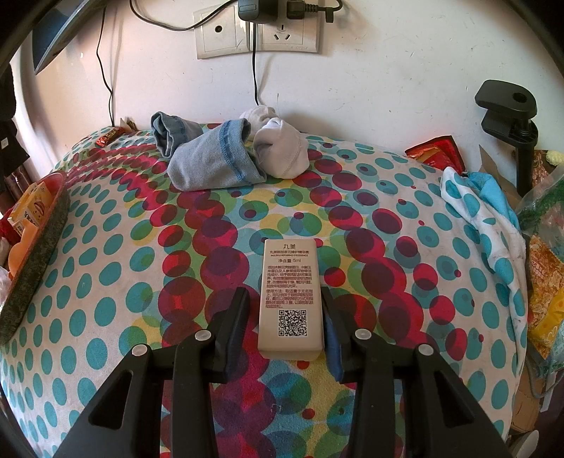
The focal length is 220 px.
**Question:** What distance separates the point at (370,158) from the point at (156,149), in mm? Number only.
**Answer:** 294

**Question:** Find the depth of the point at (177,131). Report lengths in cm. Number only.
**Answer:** 19.1

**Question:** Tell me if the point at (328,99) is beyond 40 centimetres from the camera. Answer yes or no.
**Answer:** no

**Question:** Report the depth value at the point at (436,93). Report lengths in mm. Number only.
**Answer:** 166

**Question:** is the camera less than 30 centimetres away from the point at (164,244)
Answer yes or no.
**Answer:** yes

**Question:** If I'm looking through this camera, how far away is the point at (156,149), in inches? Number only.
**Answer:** 10.3

